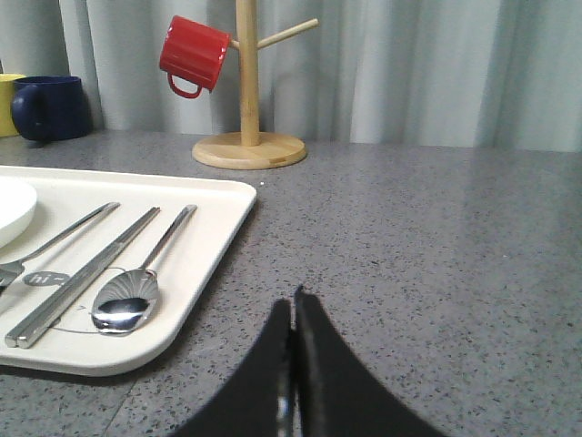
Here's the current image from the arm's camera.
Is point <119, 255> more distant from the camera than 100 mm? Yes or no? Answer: yes
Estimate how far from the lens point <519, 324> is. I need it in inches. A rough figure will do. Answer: 11 in
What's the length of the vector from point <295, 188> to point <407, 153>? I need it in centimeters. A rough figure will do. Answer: 21 cm
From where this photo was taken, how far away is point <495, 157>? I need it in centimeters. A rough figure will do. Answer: 60 cm
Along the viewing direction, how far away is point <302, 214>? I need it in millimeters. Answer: 415 mm
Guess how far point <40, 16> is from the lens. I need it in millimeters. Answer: 686 mm
